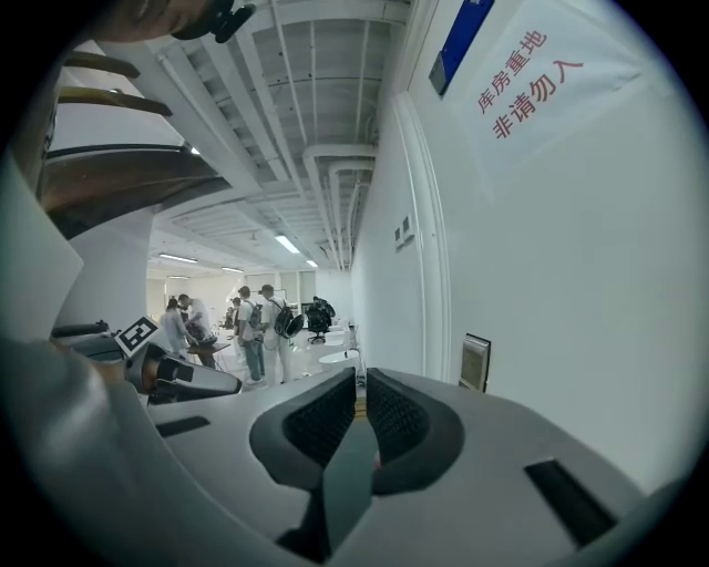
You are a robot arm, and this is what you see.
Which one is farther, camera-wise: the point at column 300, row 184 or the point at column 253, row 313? The point at column 253, row 313.
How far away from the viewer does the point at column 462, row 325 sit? 0.34 m.
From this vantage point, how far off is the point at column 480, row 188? 0.25 m.
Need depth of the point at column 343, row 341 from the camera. 3.63 m.
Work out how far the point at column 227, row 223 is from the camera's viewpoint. 2.32 m.
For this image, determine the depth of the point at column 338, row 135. 1.17 m.
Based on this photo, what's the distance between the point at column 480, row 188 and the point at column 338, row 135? 1.50 m.
